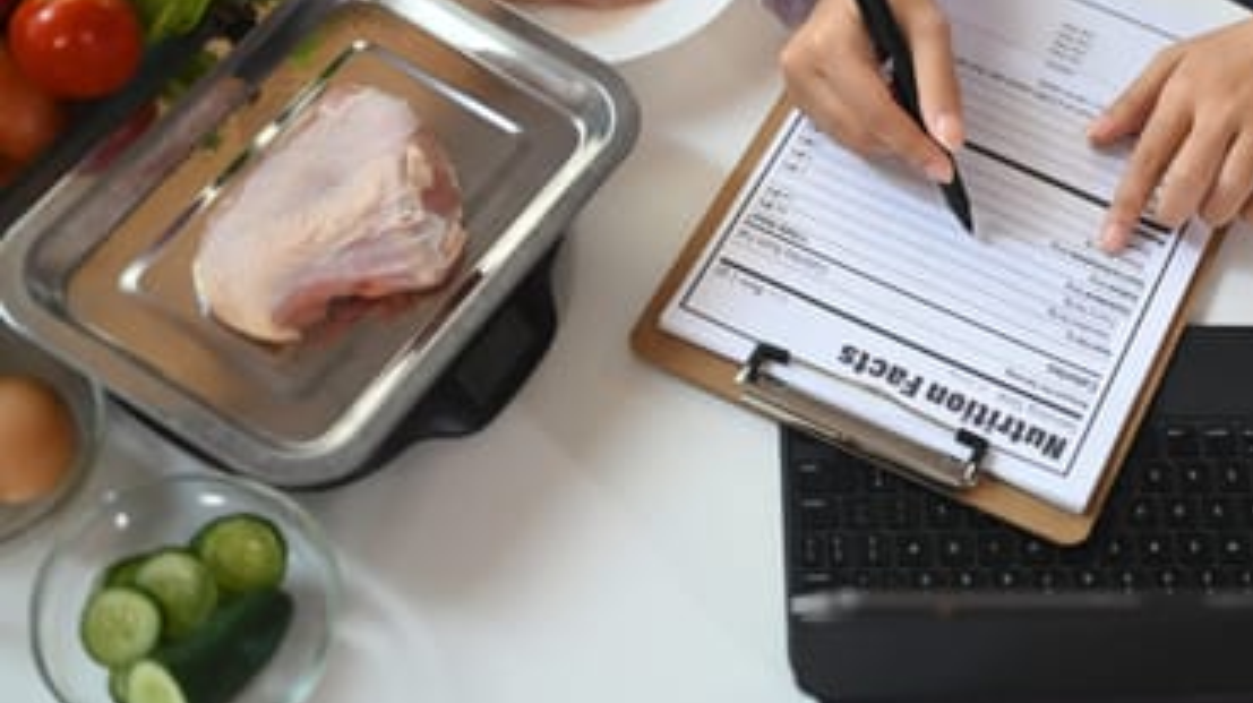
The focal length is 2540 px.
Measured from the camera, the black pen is 1206 millimeters away.
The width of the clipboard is 217 millimeters.
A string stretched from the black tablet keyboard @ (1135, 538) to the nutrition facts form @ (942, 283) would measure 148 millimeters.
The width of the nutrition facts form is 207 millimeters.
